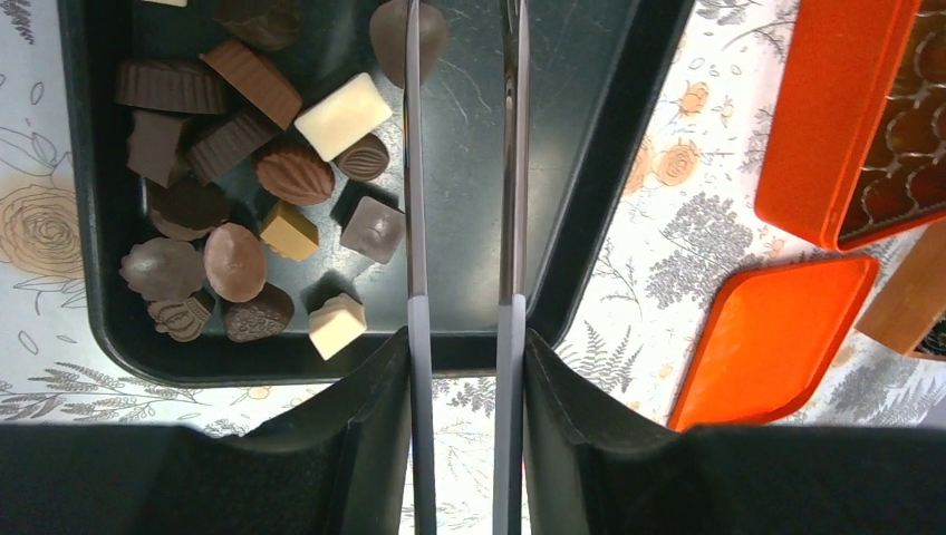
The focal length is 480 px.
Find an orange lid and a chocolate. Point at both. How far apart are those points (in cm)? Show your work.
Orange lid: at (787, 309), depth ≈ 41.4 cm
Chocolate: at (234, 256), depth ≈ 20.8 cm
Gap in the image plane ≈ 37.8 cm
Depth gap = 41.4 − 20.8 = 20.6 cm
Distance = √(gap in the image plane² + depth gap²) = √(37.8² + 20.6²) = 43.0 cm
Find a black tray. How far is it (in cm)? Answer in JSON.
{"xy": [602, 39], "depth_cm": 24.0}
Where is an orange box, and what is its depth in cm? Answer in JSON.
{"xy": [852, 184], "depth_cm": 27.4}
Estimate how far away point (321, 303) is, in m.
0.255
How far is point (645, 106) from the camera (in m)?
0.241
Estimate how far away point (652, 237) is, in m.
0.320
